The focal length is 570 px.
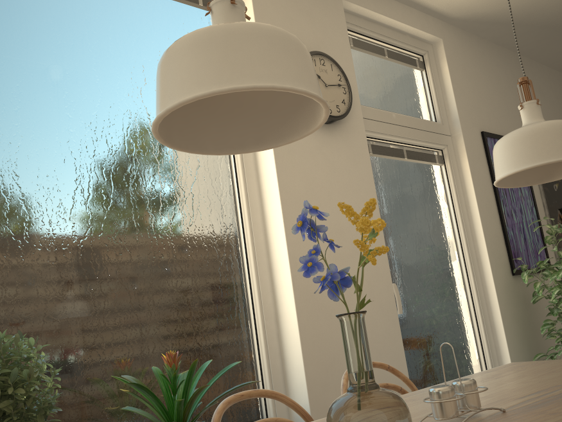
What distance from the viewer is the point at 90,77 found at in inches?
90.7

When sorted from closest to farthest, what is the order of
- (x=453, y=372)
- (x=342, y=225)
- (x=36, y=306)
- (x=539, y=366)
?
(x=539, y=366) → (x=36, y=306) → (x=342, y=225) → (x=453, y=372)

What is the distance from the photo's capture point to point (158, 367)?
2.18 meters

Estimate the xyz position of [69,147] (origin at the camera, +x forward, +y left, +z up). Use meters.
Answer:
(2.18, 0.80, 0.24)

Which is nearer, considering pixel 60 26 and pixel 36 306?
pixel 36 306

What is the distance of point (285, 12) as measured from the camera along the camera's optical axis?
2.89 m

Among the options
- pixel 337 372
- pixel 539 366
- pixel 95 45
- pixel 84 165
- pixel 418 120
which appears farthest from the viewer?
pixel 418 120

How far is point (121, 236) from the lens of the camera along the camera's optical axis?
2217 millimetres

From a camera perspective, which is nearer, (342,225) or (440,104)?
(342,225)

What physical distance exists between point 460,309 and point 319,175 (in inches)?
53.5

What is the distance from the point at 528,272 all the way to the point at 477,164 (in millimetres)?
775

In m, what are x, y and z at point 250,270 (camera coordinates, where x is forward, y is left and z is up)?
(2.55, 0.14, -0.26)

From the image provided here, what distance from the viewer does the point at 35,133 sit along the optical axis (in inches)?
82.9

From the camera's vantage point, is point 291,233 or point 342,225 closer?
point 291,233

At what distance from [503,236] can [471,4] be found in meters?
1.56

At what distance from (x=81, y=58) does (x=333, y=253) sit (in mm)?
1372

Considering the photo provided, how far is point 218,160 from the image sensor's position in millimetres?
2607

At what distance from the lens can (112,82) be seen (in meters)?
2.36

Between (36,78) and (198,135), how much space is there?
1.61 meters

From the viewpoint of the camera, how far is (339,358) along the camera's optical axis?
2.54 m

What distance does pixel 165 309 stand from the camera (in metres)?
2.26

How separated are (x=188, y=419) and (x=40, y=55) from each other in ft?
4.77

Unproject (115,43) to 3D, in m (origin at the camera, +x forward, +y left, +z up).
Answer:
(2.42, 0.69, 0.70)
